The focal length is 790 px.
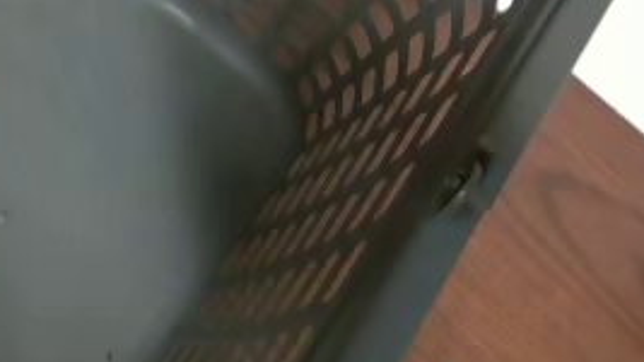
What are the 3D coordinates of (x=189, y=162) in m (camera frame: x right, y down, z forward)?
(-0.083, -0.011, 0.484)

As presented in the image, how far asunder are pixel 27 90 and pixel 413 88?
0.784 ft

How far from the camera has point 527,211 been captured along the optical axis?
0.592 meters

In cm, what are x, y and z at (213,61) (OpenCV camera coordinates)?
(-7.1, -7.8, 50.7)

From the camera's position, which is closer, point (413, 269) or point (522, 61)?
point (413, 269)

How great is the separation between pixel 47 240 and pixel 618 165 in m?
0.441

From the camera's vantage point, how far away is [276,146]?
0.507 m

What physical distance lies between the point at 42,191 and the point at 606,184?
1.392 ft

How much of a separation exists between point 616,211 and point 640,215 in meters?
0.022

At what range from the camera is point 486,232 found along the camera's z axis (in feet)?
1.887

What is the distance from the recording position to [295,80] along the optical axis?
508 millimetres

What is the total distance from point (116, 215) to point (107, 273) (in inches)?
1.37

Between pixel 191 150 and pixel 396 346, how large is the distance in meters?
0.302

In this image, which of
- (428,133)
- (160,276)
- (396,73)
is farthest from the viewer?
(160,276)

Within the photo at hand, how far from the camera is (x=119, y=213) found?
0.459 meters

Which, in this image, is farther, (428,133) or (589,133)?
(589,133)

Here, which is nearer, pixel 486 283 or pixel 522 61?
pixel 522 61

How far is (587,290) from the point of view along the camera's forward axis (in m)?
0.591

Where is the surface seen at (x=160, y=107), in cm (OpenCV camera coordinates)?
(-10.2, -4.6, 48.5)

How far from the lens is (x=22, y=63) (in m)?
0.461

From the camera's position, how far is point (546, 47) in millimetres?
256

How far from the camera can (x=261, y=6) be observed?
0.474 m

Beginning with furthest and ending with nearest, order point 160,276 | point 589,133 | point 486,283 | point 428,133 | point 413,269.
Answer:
point 589,133 → point 486,283 → point 160,276 → point 428,133 → point 413,269
